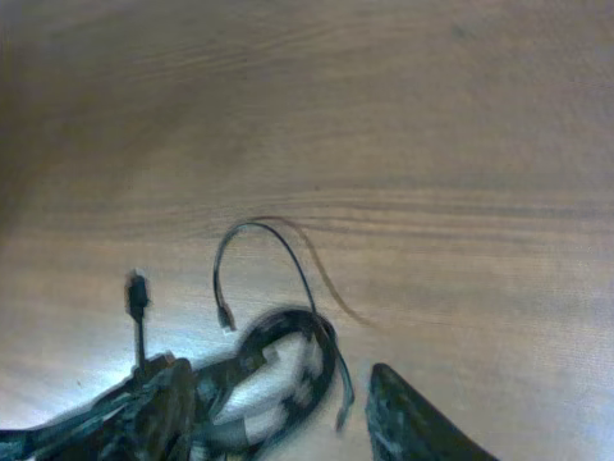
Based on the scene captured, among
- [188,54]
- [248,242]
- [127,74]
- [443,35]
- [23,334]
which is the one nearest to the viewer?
[443,35]

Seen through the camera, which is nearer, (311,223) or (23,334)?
(311,223)

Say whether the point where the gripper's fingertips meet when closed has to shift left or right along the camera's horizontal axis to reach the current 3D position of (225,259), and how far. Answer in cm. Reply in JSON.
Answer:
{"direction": "left", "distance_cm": 7.8}

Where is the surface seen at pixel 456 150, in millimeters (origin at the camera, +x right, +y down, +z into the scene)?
(116, -63, 332)

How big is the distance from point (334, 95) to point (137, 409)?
0.35 m

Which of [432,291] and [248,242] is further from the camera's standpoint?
[248,242]

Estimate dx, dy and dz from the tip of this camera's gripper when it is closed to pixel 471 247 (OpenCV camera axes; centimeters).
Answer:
(13.2, -2.1, 23.3)

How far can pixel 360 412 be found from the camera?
1.199 feet

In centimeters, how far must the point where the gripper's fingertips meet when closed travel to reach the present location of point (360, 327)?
27.9

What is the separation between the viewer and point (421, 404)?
0.07 m

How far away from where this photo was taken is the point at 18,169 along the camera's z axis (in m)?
0.57

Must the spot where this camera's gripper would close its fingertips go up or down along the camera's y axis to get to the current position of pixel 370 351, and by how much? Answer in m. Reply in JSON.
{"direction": "down", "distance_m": 0.069}

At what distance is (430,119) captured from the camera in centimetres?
34.0

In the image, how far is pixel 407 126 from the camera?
13.68 inches

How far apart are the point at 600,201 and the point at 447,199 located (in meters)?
0.10

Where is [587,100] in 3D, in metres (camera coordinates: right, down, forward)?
(0.195, -0.090, 0.297)

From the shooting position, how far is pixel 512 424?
317 millimetres

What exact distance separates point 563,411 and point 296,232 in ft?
0.81

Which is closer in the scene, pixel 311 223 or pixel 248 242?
pixel 311 223

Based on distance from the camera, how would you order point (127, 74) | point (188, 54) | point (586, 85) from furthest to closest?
point (127, 74) → point (188, 54) → point (586, 85)

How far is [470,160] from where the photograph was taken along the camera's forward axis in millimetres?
328

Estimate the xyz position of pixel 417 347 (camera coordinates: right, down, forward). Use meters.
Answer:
(0.090, 0.096, 0.345)

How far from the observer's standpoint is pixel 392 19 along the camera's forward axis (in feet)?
1.16

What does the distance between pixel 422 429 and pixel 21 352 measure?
68.3 centimetres

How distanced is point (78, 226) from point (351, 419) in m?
0.40

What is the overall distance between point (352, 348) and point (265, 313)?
9.1 cm

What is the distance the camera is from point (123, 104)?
485 mm
